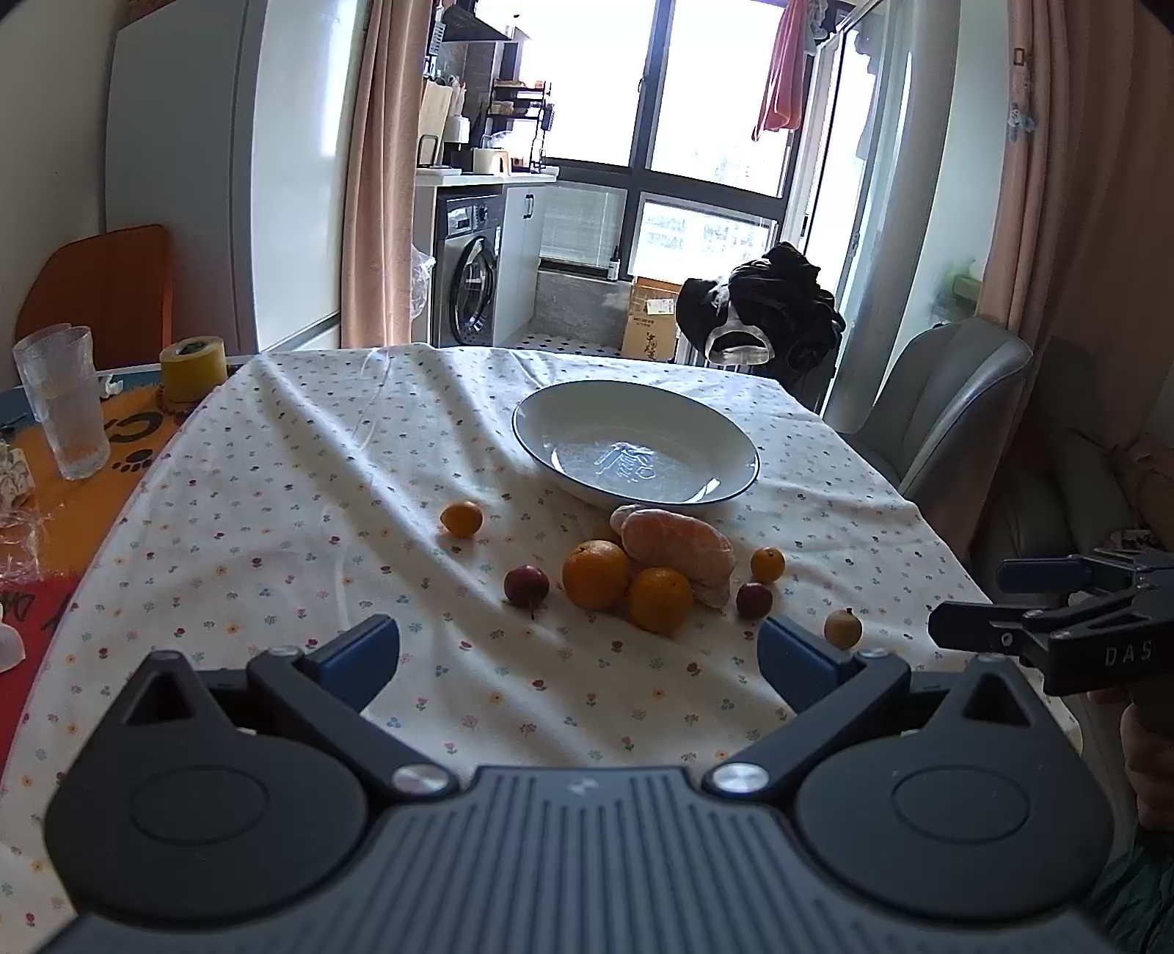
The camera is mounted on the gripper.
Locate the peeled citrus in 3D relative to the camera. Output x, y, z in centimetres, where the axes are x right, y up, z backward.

(6.1, -3.4, -33.1)

